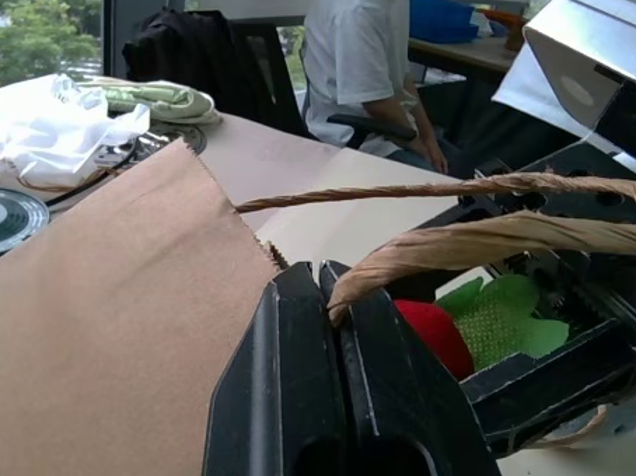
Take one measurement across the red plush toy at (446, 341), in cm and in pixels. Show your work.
Physical size ~ 2.0 cm
Opposite edges: (415, 301), (471, 374)
Size in pixels = sqrt((471 - 415)**2 + (374 - 301)**2) = 92 px
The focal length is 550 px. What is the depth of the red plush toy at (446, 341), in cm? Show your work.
Distance = focal length * physical size / size in pixels = 550 * 2.0 / 92 = 12.0 cm
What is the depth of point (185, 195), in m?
0.153
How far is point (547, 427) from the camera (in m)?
0.119
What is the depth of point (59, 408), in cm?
12.8
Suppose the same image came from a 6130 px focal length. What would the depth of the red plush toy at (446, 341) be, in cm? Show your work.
Distance = focal length * physical size / size in pixels = 6130 * 2.0 / 92 = 133.3 cm
